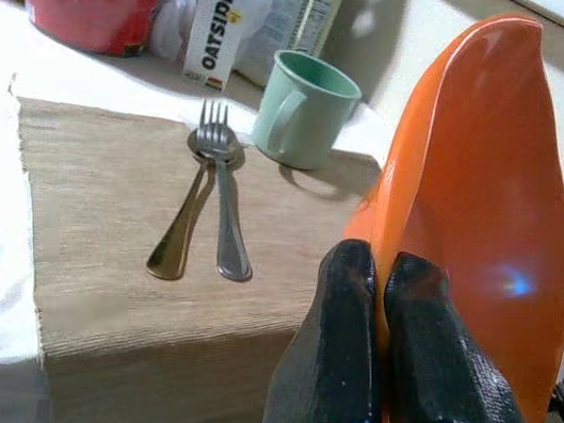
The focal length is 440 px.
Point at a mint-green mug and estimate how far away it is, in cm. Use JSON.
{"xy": [302, 121], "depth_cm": 37.1}
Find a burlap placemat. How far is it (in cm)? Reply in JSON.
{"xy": [131, 257], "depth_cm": 24.3}
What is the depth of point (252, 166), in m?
0.375
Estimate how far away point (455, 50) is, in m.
0.113
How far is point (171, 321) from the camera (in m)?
0.223
